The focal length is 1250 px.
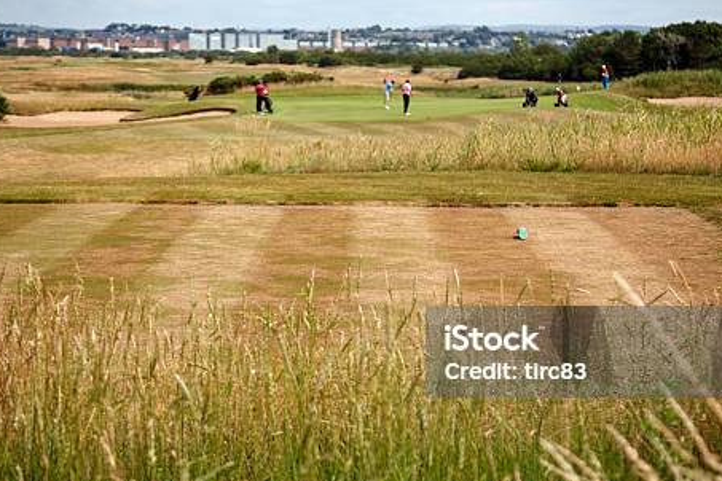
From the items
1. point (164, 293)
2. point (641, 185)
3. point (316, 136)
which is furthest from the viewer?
point (316, 136)

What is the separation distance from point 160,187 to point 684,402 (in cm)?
1354

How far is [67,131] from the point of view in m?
42.5

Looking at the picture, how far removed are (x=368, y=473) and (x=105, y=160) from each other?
27510 mm

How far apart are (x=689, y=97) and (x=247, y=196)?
4216cm

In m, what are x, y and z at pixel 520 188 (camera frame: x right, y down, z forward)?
(2.22, -0.72, 17.50)

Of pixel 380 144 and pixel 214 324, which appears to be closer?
pixel 214 324

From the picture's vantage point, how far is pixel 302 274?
1096 cm

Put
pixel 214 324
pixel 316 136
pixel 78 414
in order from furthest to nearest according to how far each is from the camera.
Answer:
pixel 316 136
pixel 214 324
pixel 78 414

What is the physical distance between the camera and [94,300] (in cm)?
961

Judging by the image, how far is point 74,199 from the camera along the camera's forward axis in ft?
53.6

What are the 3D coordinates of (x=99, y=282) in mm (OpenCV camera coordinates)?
(-2214, 358, 10585)

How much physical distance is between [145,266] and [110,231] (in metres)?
2.25

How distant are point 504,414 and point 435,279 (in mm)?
5490

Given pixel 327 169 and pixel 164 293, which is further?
pixel 327 169

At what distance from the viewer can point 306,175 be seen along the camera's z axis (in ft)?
66.6

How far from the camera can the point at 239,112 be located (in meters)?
46.5

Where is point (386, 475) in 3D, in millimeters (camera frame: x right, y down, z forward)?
(89, 825, 4403)

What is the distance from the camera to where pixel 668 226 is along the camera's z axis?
14.0 metres

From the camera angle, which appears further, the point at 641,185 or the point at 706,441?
the point at 641,185

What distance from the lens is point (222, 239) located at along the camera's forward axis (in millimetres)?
12828

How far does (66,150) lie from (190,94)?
3615 centimetres

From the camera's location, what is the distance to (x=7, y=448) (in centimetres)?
482
